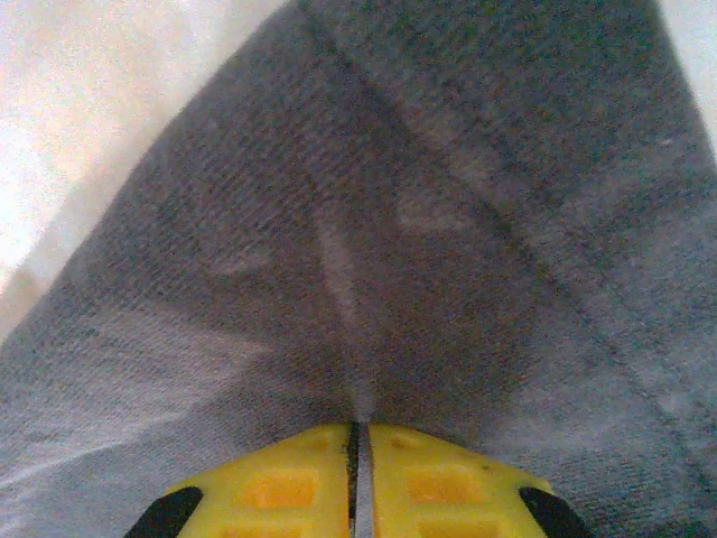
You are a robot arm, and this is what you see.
To reach the grey cloth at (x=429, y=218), the hand has to go right.
